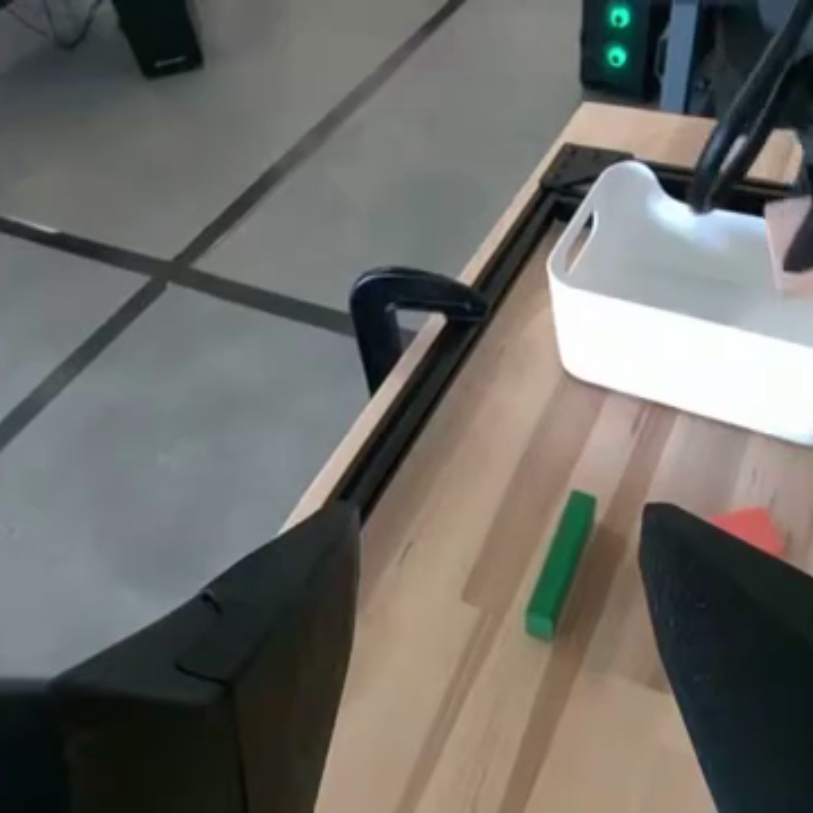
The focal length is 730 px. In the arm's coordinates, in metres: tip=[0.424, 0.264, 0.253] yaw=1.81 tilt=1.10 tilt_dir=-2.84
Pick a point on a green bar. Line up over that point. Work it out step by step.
Green bar: pixel (561, 563)
Going straight down, the gripper lands: below the image
Gap right in the image: about 0.018 m
Gap up in the image: about 0.137 m
Image right, in the arm's axes = (cos(yaw), sin(yaw)) = (cos(1.81), sin(1.81)) = (-0.237, 0.972)
Image up, in the arm's axes = (-sin(yaw), cos(yaw)) = (-0.972, -0.237)
Move = gap right * image right + gap up * image up = 0.018 * (-0.237, 0.972) + 0.137 * (-0.972, -0.237) = (-0.137, -0.015) m
Goal = tip + move = (0.424, 0.264) + (-0.137, -0.015) = (0.287, 0.249) m
Length of the move = sqrt((-0.137)^2 + (-0.015)^2) = 0.138 m
Already lined up (within 0.02 m)? 0.138 >= 0.02, so no
